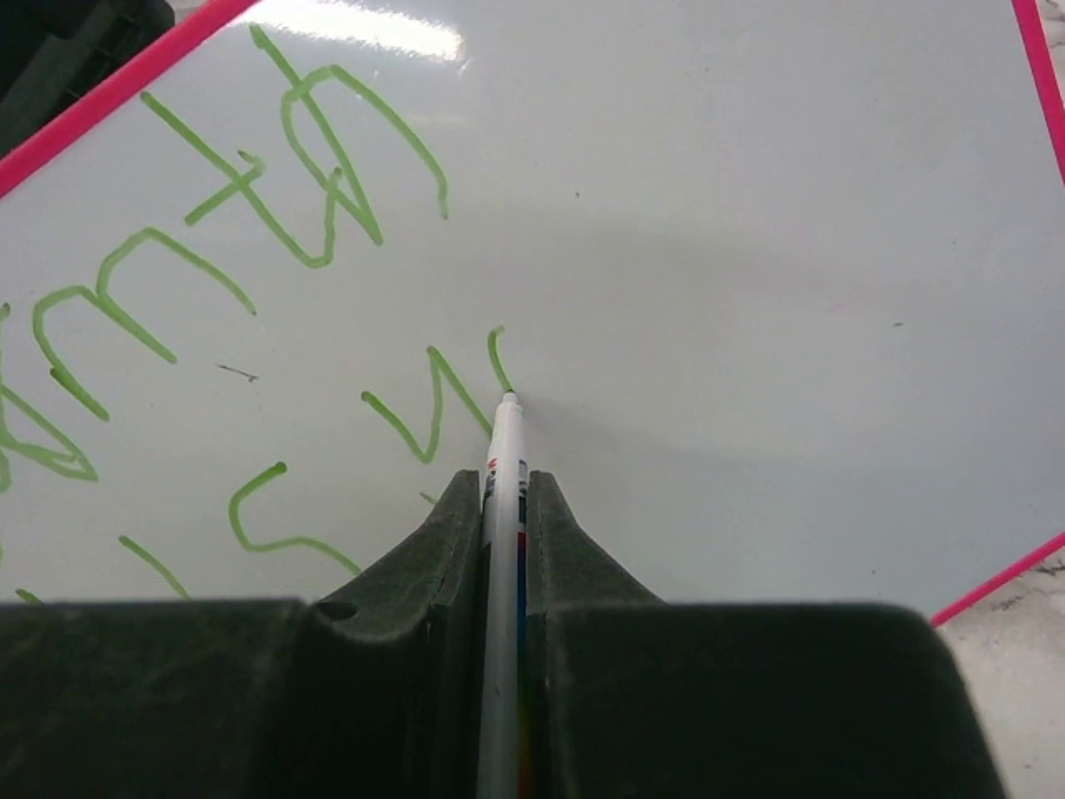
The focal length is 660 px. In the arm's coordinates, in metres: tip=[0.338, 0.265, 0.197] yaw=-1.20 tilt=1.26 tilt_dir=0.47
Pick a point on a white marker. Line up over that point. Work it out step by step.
White marker: at (508, 473)
Where the gripper would land: (510, 489)
Gap right in the image ≈ 0.002 m
Gap up in the image ≈ 0.002 m
Image right, in the arm's axes = (cos(yaw), sin(yaw)) = (cos(-1.20), sin(-1.20)) = (0.362, -0.932)
Image up, in the arm's axes = (-sin(yaw), cos(yaw)) = (0.932, 0.362)
Move = gap right × image right + gap up × image up = 0.002 × (0.362, -0.932) + 0.002 × (0.932, 0.362) = (0.003, -0.001) m
Goal = tip + move = (0.338, 0.265) + (0.003, -0.001) = (0.341, 0.264) m
Length of the move = √(0.003² + (-0.001)²) = 0.003 m
Lined up before moving (within 0.02 m)? 0.003 < 0.02, so yes
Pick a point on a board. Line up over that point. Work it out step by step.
Board: at (749, 240)
Where the gripper would land: (510, 489)
Gap right in the image ≈ 0.061 m
Gap up in the image ≈ 0.071 m
Image right, in the arm's axes = (cos(yaw), sin(yaw)) = (cos(-1.20), sin(-1.20)) = (0.362, -0.932)
Image up, in the arm's axes = (-sin(yaw), cos(yaw)) = (0.932, 0.362)
Move = gap right × image right + gap up × image up = 0.061 × (0.362, -0.932) + 0.071 × (0.932, 0.362) = (0.088, -0.031) m
Goal = tip + move = (0.338, 0.265) + (0.088, -0.031) = (0.426, 0.234) m
Length of the move = √(0.088² + (-0.031)²) = 0.093 m
Lined up before moving (within 0.02 m)? 0.093 ≥ 0.02, so no
